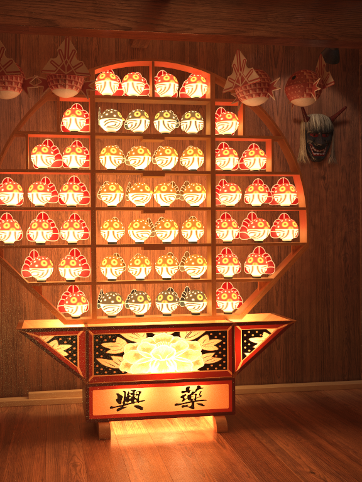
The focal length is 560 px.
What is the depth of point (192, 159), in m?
3.334
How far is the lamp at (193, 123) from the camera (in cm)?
340.3
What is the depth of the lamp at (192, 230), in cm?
340.7
